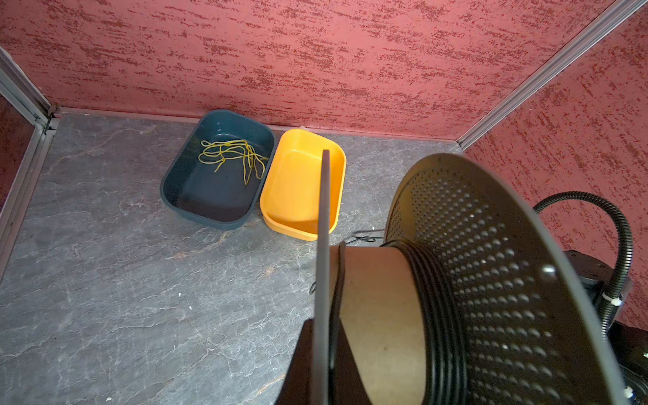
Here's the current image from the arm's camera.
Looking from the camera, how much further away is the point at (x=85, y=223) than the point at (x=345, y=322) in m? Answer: 0.298
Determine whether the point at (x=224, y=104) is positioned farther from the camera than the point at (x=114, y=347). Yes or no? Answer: yes
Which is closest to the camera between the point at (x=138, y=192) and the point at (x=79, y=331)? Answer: point at (x=79, y=331)
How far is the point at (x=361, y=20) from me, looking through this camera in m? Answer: 0.439
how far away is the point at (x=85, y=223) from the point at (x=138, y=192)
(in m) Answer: 0.091
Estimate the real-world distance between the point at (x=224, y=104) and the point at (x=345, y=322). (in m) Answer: 0.582
